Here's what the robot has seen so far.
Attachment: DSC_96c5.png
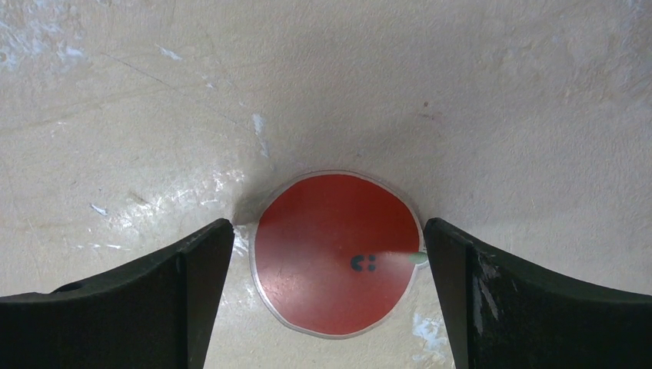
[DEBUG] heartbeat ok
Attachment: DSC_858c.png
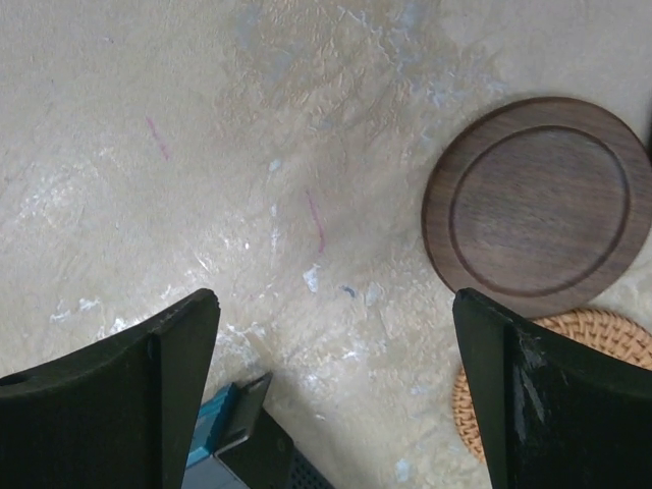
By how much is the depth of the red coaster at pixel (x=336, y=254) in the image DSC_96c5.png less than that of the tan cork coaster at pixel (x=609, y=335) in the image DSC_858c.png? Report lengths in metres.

0.038 metres

